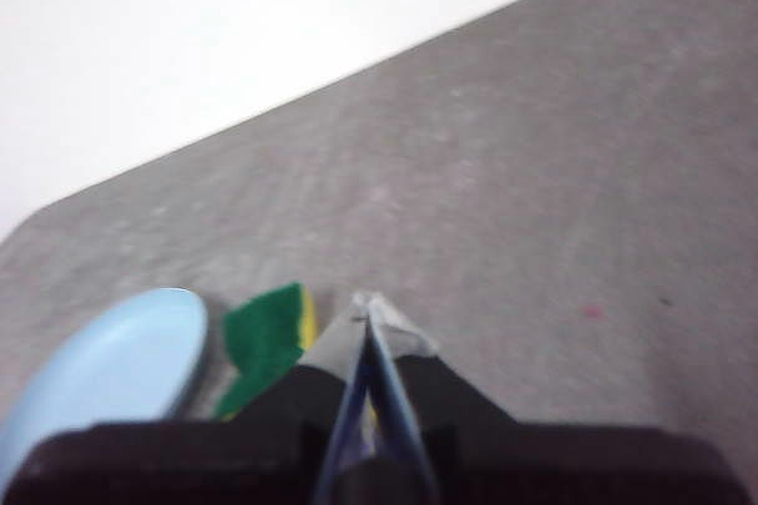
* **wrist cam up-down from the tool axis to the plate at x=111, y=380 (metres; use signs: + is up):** -0.239
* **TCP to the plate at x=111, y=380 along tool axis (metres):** 0.275
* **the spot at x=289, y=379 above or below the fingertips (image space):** below
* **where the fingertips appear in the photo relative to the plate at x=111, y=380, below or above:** above
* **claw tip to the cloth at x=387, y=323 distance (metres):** 0.020
